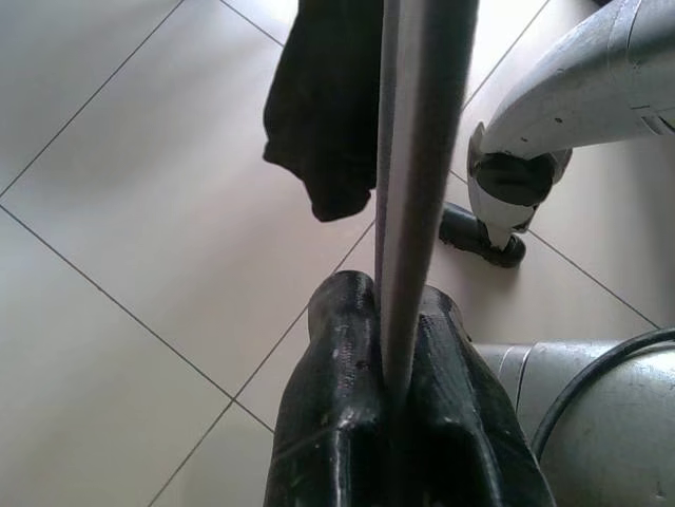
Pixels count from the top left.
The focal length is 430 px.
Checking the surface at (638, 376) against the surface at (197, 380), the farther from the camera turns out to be the surface at (197, 380).
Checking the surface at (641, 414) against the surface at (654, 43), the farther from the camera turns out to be the surface at (654, 43).
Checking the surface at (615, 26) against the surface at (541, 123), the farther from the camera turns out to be the surface at (541, 123).
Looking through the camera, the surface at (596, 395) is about 19 centimetres away.
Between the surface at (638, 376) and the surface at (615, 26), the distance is 22 centimetres.
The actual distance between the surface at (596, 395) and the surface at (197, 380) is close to 68 centimetres.
